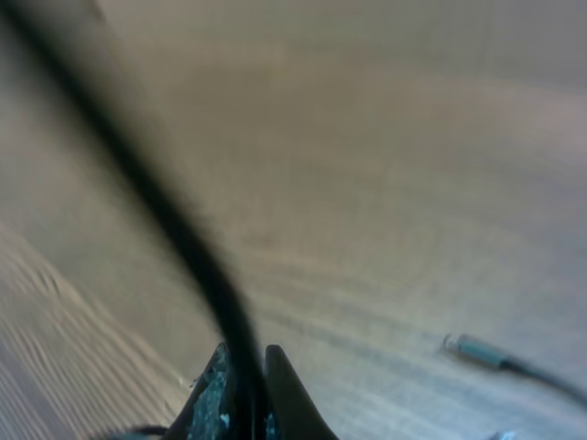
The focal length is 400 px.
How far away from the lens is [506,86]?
0.366 m

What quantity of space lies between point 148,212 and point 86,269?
76mm

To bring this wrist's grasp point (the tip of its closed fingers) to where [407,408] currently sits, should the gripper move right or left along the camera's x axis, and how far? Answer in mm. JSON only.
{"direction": "right", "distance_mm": 71}

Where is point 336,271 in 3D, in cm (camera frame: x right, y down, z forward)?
(3.0, 3.7, 28.8)

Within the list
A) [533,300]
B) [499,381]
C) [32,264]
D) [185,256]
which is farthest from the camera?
[32,264]

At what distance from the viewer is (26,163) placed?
0.481m

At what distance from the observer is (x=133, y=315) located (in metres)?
0.302

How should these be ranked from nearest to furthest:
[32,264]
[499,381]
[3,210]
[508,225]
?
[499,381] → [508,225] → [32,264] → [3,210]

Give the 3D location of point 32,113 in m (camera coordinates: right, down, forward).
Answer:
(-0.397, -0.163, 0.566)

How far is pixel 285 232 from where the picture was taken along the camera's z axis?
320 mm

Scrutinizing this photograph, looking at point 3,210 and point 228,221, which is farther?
point 3,210

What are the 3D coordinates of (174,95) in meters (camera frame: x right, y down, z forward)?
(-0.153, -0.158, 0.493)

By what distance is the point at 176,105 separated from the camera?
479 millimetres

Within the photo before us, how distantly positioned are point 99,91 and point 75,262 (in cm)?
31.4

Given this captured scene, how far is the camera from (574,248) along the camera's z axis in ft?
0.862

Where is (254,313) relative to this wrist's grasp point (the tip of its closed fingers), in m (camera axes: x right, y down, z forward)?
(-0.020, 0.032, 0.187)

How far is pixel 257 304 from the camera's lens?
0.285 m

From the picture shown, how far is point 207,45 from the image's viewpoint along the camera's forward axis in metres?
0.558

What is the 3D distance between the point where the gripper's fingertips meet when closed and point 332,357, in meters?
0.168

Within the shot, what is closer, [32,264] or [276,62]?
[32,264]

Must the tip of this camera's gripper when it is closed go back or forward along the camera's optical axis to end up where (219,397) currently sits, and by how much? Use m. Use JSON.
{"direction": "back", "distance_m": 0.029}

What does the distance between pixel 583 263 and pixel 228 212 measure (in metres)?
0.254

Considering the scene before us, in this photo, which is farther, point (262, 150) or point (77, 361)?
point (262, 150)

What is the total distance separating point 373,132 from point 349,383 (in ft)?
0.728

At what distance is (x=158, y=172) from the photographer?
15.93 inches

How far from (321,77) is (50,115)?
39.6 cm

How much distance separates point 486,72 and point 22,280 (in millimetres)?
478
